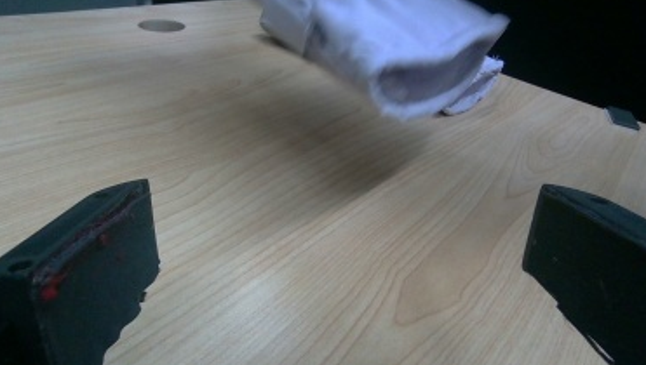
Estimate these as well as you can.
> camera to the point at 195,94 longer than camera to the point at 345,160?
Yes.
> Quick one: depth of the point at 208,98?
11.3 inches.
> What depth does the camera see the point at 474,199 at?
9.0 inches.
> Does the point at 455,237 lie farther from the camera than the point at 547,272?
Yes.
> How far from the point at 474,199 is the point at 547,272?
6.1 inches.
